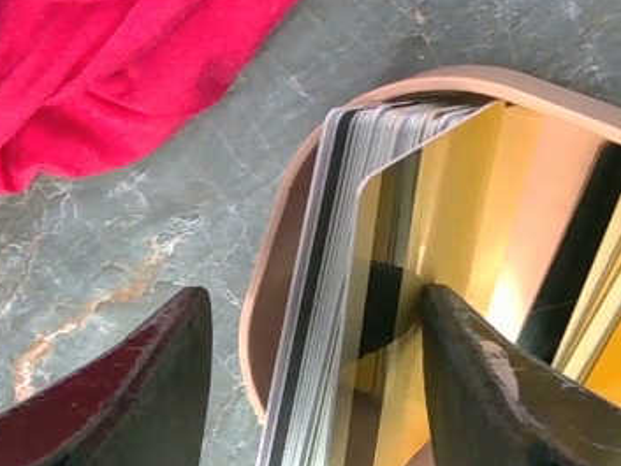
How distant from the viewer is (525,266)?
177 millimetres

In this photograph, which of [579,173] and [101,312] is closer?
[579,173]

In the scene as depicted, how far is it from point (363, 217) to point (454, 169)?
0.092 ft

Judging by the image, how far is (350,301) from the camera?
0.428 ft

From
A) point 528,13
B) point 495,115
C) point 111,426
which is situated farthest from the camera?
point 528,13

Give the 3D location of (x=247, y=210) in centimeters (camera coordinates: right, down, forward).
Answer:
(-1.8, -0.6, 21.3)

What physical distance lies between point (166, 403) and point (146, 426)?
1.0 cm

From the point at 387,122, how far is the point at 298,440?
62 millimetres

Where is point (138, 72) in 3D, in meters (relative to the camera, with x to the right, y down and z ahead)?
(-0.044, -0.041, 0.195)

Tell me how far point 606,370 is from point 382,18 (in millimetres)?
99

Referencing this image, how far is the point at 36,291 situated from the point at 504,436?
0.645ft

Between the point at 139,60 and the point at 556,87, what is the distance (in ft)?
0.336

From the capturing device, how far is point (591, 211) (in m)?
0.170

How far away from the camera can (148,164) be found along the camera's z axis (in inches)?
8.61

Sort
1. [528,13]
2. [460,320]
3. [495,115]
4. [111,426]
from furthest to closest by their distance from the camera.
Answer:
[528,13]
[495,115]
[460,320]
[111,426]

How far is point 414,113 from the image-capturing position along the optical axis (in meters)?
0.136

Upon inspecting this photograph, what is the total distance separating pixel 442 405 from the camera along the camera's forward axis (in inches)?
4.73

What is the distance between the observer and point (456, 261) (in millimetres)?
158

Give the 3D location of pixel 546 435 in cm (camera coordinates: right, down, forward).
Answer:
(2.4, 2.0, 7.7)

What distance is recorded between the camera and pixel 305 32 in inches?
7.61

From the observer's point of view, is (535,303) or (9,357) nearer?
(535,303)

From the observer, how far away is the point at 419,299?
144 millimetres

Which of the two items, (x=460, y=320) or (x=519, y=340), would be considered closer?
(x=460, y=320)
